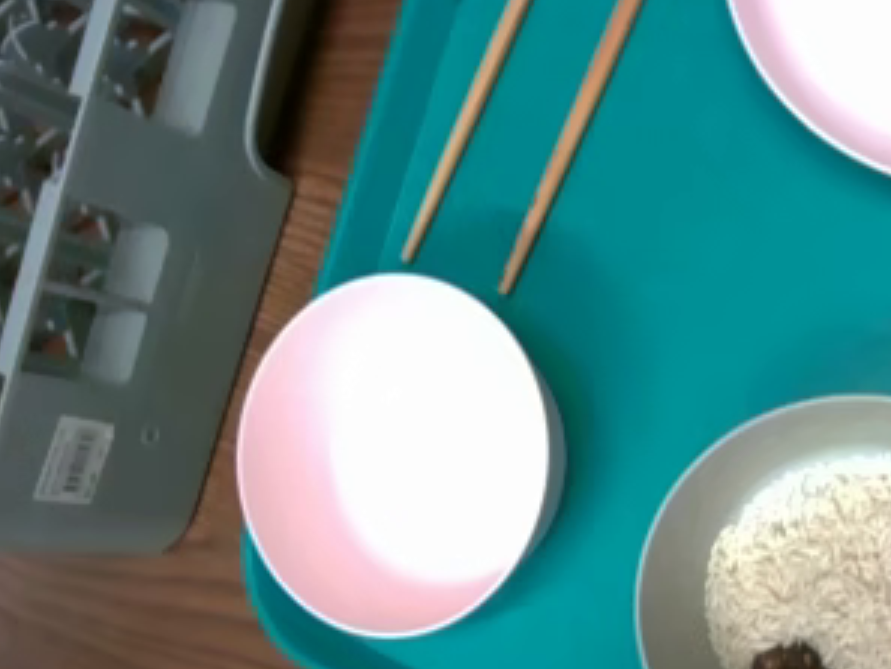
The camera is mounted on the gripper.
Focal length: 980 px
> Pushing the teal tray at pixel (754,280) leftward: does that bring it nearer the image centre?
yes
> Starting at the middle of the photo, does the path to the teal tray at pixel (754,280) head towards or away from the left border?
away from
